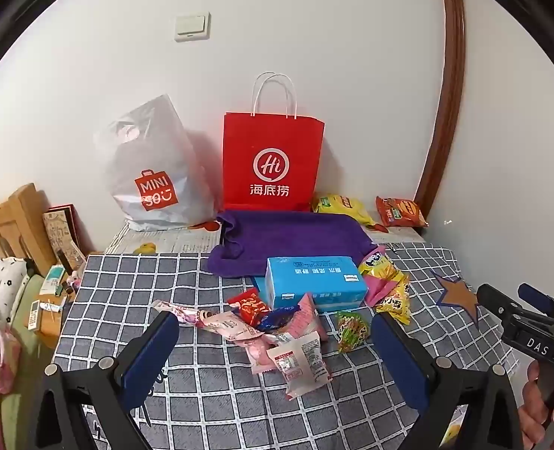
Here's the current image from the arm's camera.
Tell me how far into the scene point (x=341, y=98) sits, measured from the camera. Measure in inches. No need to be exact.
I'd say 22 inches.
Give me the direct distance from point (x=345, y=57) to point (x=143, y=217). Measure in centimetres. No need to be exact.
67 centimetres or so.
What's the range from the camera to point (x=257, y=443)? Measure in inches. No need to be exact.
Its depth is about 7 inches.
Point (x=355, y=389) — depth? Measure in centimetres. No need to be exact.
The depth is 23 centimetres.
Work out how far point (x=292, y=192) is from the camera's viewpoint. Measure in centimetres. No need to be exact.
I'd say 57 centimetres.
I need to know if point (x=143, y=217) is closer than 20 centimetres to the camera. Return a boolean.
False
